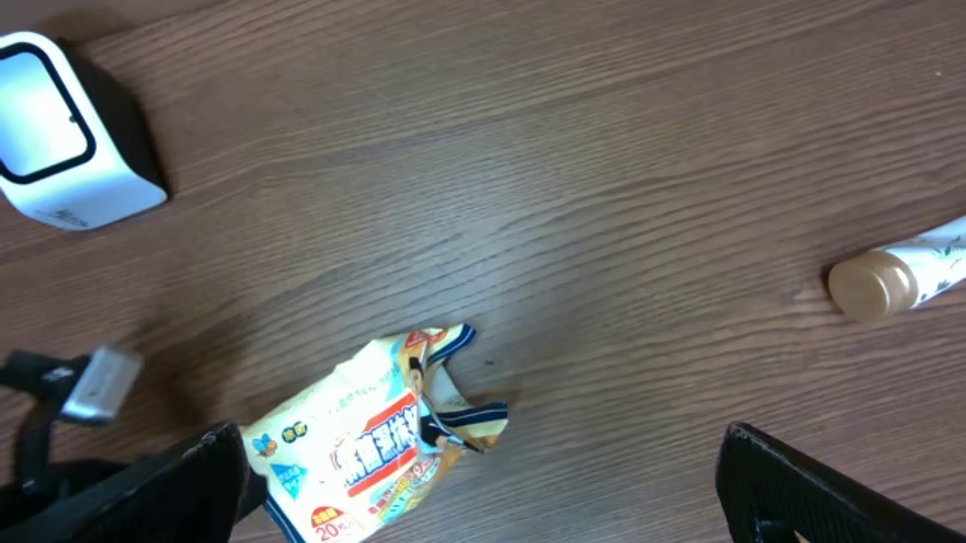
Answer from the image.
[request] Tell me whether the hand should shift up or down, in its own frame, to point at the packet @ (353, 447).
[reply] down
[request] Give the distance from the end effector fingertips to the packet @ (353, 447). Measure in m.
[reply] 0.294
